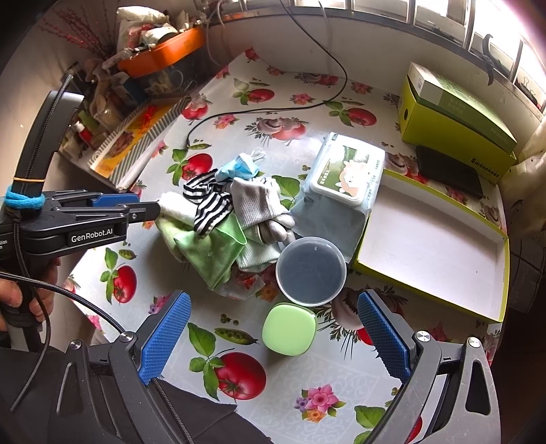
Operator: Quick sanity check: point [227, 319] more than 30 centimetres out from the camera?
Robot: Nope.
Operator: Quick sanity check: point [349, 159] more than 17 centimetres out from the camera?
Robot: Yep.
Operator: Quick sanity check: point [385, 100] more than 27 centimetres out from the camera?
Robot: Yep.
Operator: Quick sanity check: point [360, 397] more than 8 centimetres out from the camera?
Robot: Yep.
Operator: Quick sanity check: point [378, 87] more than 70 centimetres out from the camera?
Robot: Nope.
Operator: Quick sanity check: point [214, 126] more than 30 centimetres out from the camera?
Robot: Yep.
